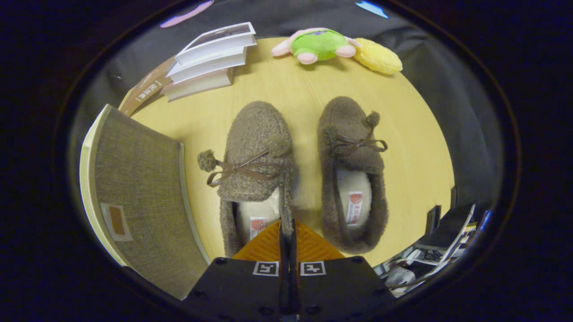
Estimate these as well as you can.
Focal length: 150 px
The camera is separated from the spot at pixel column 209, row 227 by 183 mm.
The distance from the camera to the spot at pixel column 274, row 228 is 121 mm.
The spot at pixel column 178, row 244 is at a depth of 125 mm.
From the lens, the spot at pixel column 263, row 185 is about 124 mm away.
